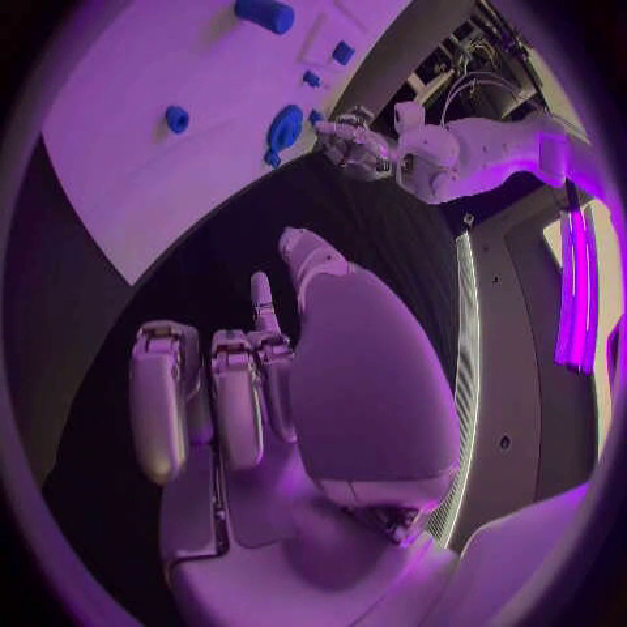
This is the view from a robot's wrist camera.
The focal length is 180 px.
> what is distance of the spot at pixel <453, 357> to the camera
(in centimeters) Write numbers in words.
one hundred thirteen centimetres
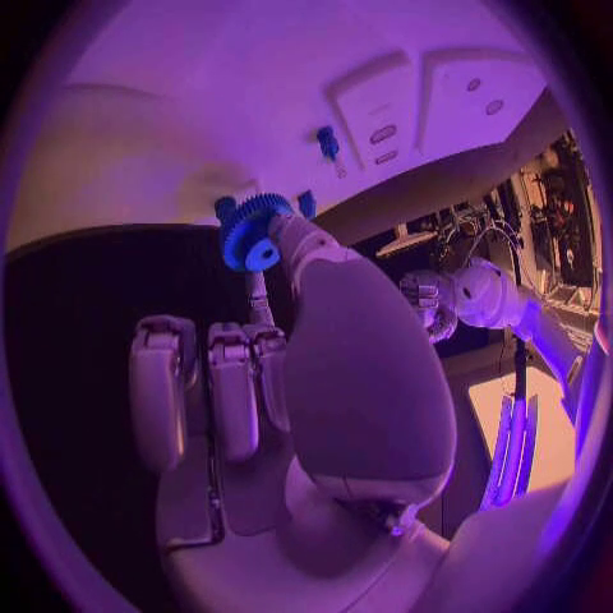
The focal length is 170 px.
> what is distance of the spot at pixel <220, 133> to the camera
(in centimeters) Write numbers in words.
eight centimetres
